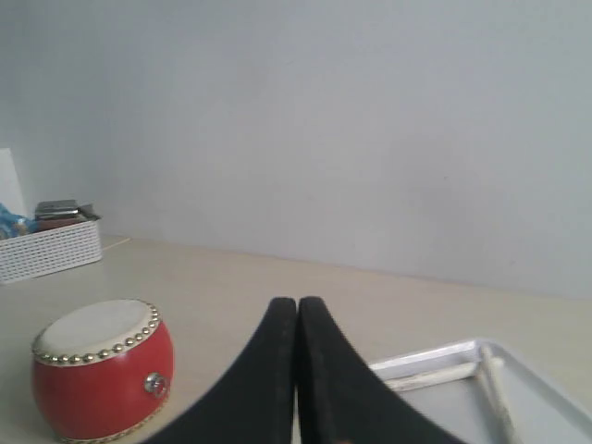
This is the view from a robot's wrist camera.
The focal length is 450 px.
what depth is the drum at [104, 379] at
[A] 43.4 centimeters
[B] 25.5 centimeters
A
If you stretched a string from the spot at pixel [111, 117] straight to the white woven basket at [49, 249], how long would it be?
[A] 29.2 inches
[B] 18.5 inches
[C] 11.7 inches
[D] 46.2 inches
C
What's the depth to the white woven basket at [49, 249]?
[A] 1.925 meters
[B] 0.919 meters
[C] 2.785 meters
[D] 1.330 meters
B
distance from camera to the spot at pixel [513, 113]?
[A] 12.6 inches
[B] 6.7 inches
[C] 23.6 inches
C
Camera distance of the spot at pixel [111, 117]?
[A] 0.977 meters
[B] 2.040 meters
A
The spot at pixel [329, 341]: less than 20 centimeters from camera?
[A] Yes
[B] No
A
